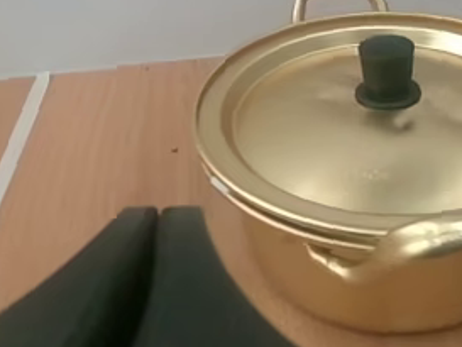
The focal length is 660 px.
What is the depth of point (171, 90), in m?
0.468
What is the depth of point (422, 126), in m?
0.269
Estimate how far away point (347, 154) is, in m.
0.261
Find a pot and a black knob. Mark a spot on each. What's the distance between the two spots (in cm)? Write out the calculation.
Pot: pixel (400, 154), depth ≈ 25.7 cm
Black knob: pixel (388, 87), depth ≈ 27.8 cm
Gap in the image plane ≈ 2.6 cm
Depth gap = 27.8 - 25.7 = 2.1 cm
Distance = sqrt(gap in the image plane^2 + depth gap^2) = sqrt(2.6^2 + 2.1^2) = 3.3 cm
